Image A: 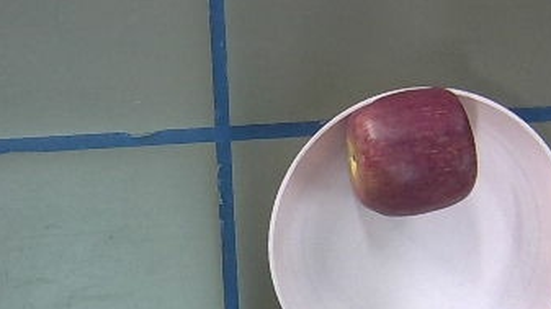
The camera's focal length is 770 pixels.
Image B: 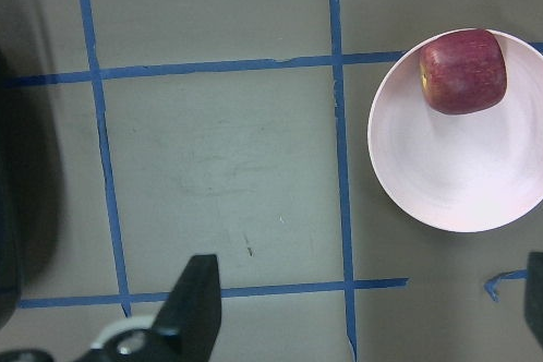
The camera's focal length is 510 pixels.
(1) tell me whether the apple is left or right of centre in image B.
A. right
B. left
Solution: A
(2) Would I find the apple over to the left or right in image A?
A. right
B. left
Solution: A
